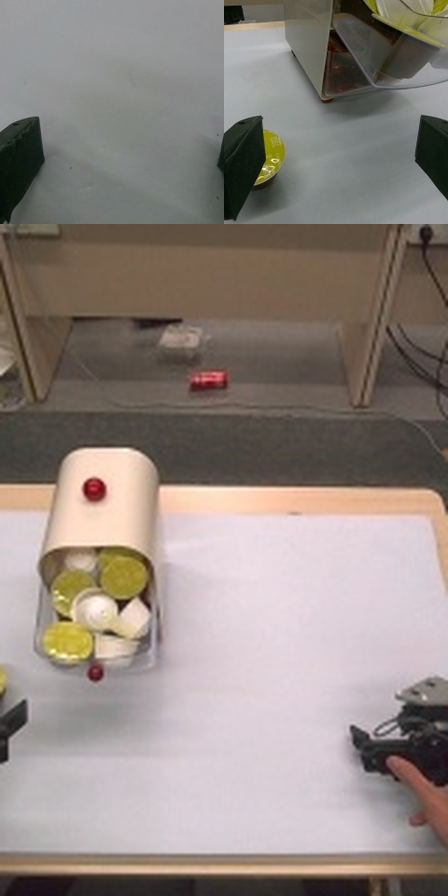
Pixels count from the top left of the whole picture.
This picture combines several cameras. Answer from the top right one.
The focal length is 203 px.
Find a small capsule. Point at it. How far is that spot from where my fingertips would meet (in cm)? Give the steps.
Where the fingertips would meet: pixel (342, 125), depth ≈ 11.4 cm
Small capsule: pixel (271, 156), depth ≈ 16.1 cm
Forward = object depth - fingertip depth = 16.1 - 11.4 = 4.7 cm
Right of the fingertips ≈ -5.2 cm
Down from the fingertips ≈ 2.8 cm
Total distance = √(forward² + right² + down²) = √(4.7² + (-5.2)² + 2.8²) = 7.5 cm
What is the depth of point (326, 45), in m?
0.20
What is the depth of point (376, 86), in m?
0.15
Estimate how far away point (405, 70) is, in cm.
13.5
